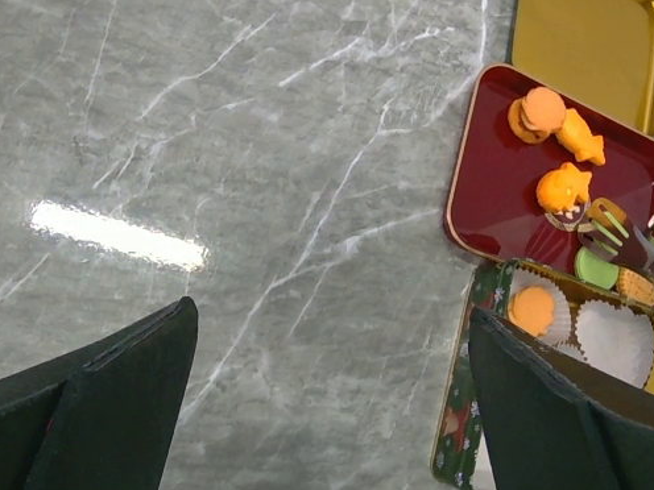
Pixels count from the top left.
Would the NumPy slice img[:, img.shape[1] // 2:] include the orange sandwich cookie at (538,113)? yes
Sideways bump of the orange fish-shaped cookie at (580,136) with the gripper: leading edge is left or right, camera view? right
